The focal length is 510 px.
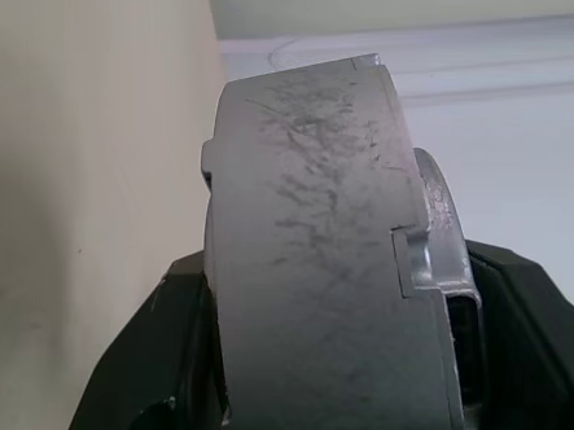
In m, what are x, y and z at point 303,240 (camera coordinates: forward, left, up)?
(0.072, -0.002, -0.004)

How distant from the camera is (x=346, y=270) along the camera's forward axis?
6.9cm

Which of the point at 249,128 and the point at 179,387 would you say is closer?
the point at 179,387

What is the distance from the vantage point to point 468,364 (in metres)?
0.075

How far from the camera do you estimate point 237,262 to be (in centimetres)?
7.1

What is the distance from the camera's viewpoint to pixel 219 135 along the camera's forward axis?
0.085 meters

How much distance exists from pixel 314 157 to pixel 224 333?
0.030 metres

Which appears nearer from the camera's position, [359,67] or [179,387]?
[179,387]

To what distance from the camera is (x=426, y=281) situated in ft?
0.225

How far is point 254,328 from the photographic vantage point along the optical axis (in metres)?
0.068

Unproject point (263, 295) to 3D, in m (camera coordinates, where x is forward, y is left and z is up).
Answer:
(0.069, 0.003, -0.011)

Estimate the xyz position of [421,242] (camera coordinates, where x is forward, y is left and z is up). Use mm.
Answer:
(71, -18, -4)

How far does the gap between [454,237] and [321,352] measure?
1.04 inches

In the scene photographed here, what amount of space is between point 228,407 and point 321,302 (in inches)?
0.72

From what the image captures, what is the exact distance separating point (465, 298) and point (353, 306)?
17mm

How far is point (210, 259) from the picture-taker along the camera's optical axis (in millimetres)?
79

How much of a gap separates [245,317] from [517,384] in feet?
0.124

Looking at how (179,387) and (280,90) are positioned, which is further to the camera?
(280,90)

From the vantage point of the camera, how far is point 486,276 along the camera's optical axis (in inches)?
3.11

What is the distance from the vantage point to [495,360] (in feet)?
0.245
